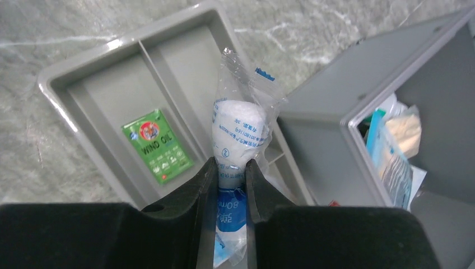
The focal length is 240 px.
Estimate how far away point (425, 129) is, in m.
0.290
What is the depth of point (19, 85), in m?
0.179
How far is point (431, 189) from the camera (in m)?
0.340
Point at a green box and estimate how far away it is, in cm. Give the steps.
Location: (149, 134)
Edge pixels: (139, 118), (176, 175)
Size in the image = √((176 − 139)² + (175 − 118)²) = 68 px
Physical size ≈ 5.7 cm
Depth = focal length × physical size / size in the image = 240 × 5.7 / 68 = 20.1 cm
